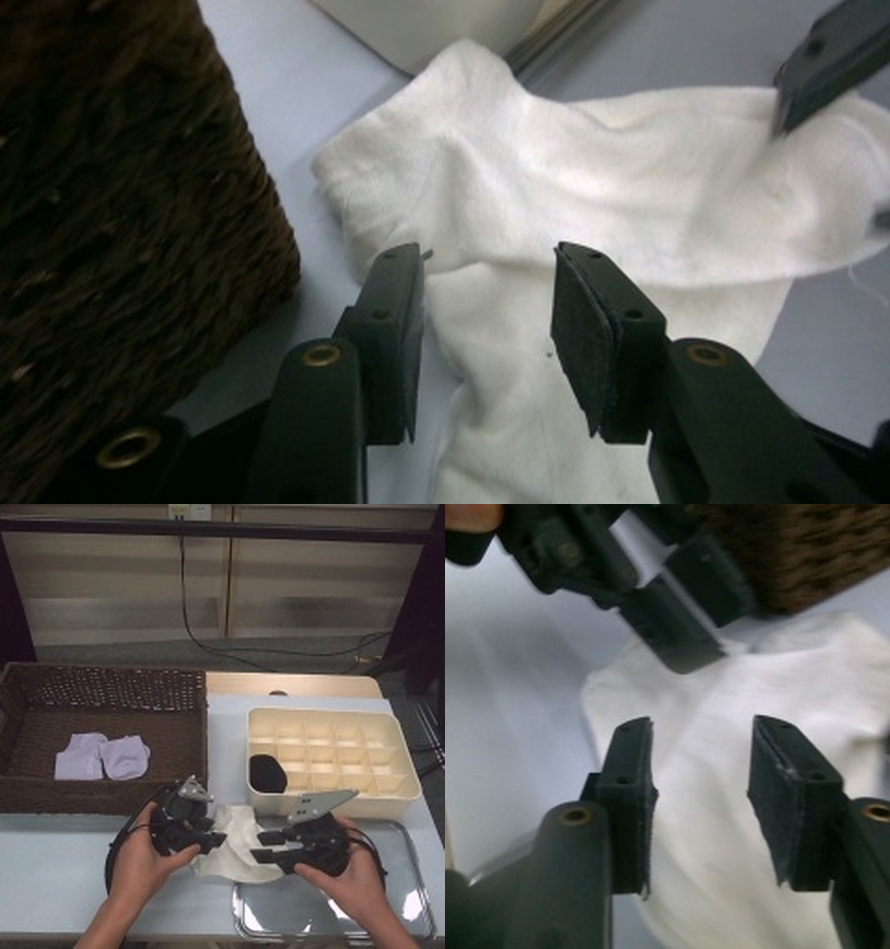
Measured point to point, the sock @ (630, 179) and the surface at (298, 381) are 4 in apart.
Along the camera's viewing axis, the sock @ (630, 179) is 5 in out.
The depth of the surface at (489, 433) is 4 in.
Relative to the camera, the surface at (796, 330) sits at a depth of 6 in.
